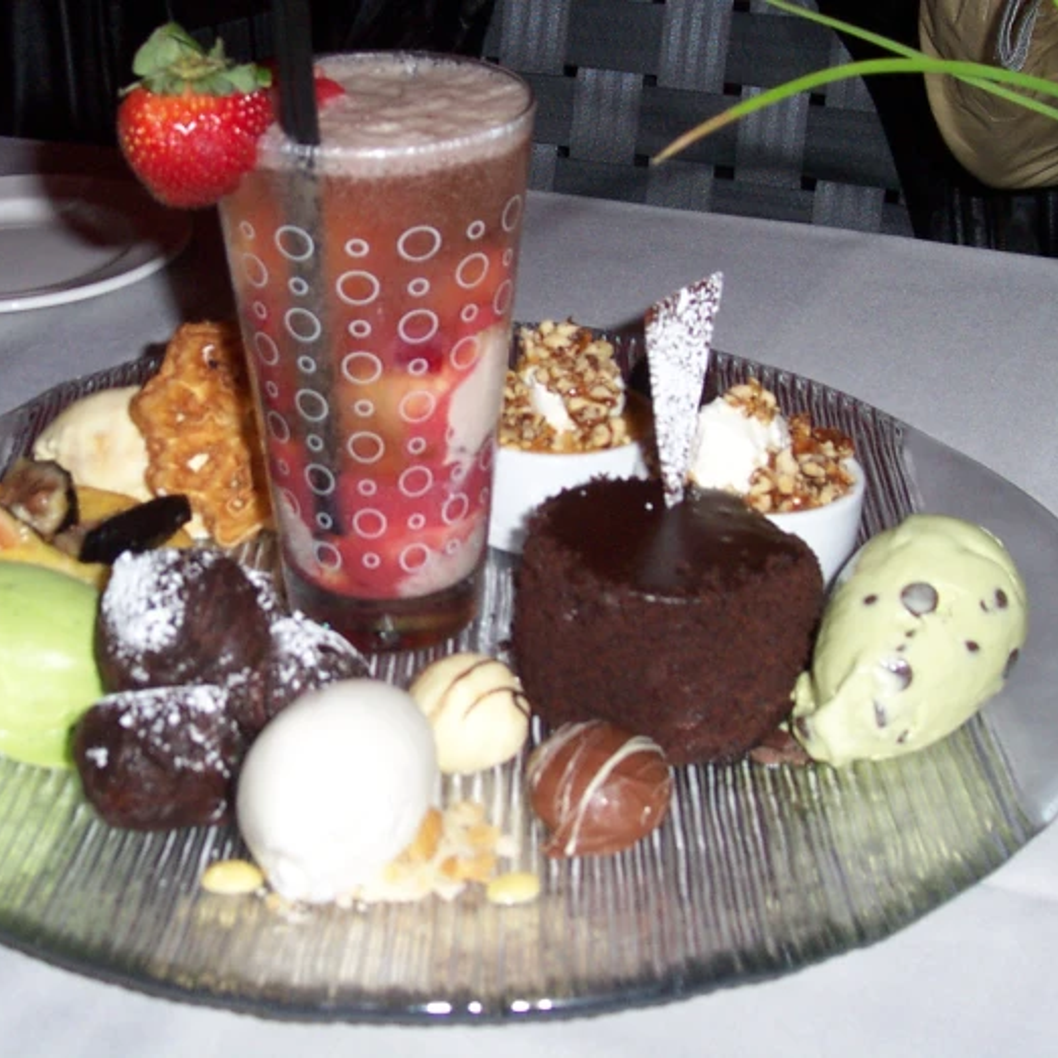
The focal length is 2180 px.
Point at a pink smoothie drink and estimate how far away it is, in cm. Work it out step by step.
Position in the image: (384, 333)
Opposite edges: (367, 645), (400, 53)
Span in the image = sqrt((400 - 367)^2 + (645 - 53)^2) = 593 px
Physical span ≈ 15.3 cm
Depth = focal length * physical span / span in the image = 2180 * 15.3 / 593 = 56.2 cm
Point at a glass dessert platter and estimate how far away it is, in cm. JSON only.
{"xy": [477, 951], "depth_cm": 49.6}
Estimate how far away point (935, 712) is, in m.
0.544
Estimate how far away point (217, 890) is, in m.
0.518
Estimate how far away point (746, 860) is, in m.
0.521
